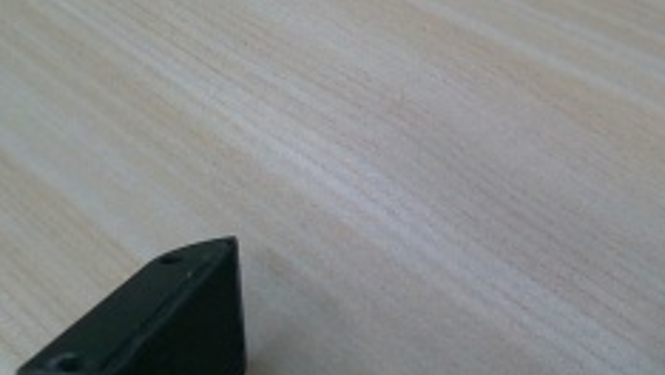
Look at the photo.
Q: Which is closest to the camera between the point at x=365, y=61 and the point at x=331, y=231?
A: The point at x=331, y=231.
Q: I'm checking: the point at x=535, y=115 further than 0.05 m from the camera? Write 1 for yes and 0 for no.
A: 1
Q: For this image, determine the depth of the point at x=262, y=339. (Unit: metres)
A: Roughly 0.108 m.
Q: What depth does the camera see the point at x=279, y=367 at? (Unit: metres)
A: Roughly 0.105 m.
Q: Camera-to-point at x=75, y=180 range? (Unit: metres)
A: Roughly 0.131 m.
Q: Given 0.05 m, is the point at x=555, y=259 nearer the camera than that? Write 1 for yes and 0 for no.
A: 0
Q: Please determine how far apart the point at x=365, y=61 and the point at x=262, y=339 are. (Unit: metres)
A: Roughly 0.064 m.
